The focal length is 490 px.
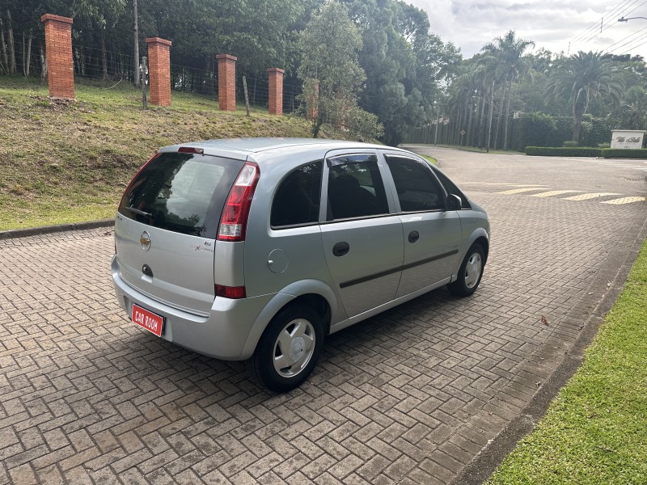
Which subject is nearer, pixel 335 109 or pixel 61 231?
pixel 61 231

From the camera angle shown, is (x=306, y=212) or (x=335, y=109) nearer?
(x=306, y=212)

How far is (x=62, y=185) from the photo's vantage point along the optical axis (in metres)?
10.7

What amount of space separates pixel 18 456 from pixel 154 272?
1365 millimetres

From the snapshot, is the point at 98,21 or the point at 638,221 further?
the point at 98,21

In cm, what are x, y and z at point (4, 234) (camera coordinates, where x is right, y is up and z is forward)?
(-523, 13, 796)

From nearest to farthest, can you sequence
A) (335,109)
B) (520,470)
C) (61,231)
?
(520,470)
(61,231)
(335,109)

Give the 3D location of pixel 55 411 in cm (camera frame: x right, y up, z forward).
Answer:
(-182, -114, 329)

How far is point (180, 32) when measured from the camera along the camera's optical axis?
101 ft

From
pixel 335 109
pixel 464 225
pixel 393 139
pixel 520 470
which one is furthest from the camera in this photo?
pixel 393 139

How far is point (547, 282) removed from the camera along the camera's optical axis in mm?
6496

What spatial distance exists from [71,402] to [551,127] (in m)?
63.7

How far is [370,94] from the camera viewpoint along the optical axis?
131ft

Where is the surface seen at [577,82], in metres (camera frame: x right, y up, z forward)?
(27.99, 17.72, 53.56)

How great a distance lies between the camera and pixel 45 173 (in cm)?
1078

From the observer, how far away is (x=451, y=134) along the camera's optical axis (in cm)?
7800

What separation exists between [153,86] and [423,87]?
35528 millimetres

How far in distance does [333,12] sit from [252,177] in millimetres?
23330

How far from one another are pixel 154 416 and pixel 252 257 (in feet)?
4.17

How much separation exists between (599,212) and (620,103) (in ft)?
184

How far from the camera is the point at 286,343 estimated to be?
353 cm

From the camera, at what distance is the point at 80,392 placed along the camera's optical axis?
3.53 metres

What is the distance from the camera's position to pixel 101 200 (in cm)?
1073
